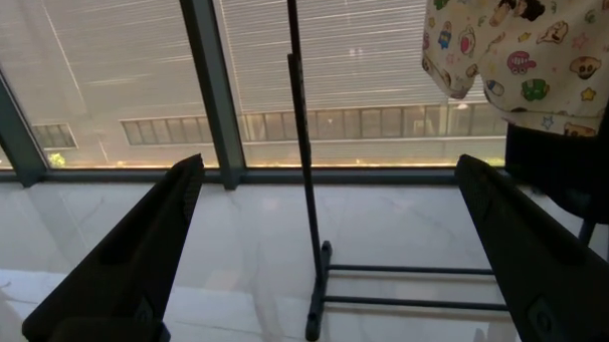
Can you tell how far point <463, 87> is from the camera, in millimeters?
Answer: Around 820 millimeters
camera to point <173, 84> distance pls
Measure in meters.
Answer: Around 1.681 meters
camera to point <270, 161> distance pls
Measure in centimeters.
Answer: Around 180.5 centimeters
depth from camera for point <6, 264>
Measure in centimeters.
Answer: Around 132.7 centimeters
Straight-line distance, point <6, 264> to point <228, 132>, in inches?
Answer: Around 42.3 inches
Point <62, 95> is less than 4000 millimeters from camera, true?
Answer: Yes
